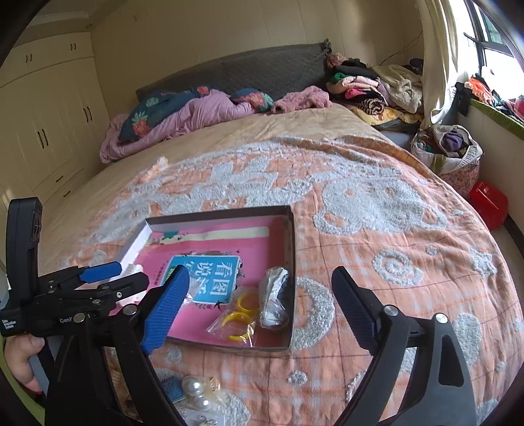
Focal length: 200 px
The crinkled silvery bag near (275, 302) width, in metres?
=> 0.032 m
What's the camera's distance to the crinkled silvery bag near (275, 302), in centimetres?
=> 19.8 cm
